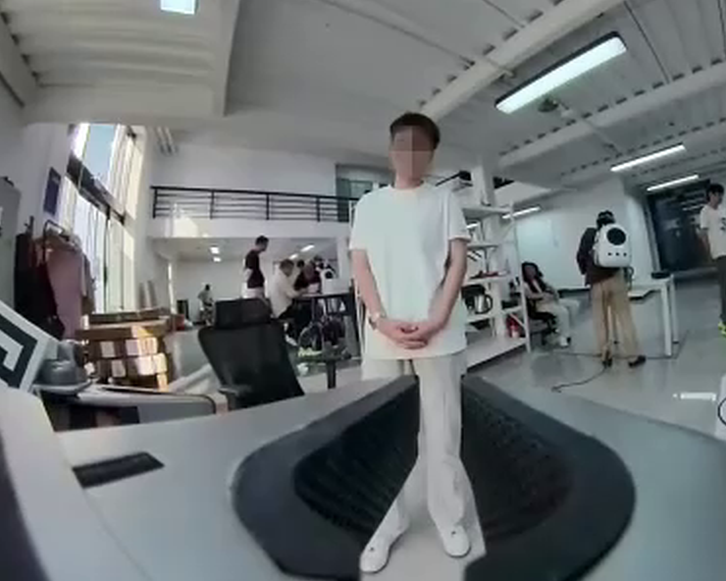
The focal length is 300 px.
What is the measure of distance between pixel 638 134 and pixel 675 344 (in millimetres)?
3159

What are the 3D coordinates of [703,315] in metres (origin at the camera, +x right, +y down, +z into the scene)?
(4.645, 0.636, 2.492)

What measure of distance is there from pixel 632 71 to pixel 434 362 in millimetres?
3338

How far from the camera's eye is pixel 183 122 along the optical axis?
7.880 feet

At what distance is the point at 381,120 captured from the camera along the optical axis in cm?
297.5

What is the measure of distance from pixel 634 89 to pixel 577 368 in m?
3.16

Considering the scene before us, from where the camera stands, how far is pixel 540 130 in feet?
9.88

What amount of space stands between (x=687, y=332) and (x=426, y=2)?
14.315ft

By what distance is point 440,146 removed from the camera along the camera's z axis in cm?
356.9

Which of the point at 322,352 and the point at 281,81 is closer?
the point at 281,81

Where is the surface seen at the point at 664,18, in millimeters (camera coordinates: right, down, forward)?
(2204, -2046, 879)

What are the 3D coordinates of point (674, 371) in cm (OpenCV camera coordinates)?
(249.6, 84.8, 163.6)

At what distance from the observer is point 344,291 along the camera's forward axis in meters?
4.33

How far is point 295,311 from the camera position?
14.178 feet

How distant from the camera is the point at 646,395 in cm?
154.3

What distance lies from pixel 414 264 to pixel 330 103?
2.43 metres

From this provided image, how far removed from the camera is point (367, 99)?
2556 mm

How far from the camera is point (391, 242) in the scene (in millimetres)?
1036

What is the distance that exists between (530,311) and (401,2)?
12.641 ft

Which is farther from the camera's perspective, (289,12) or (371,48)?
(371,48)
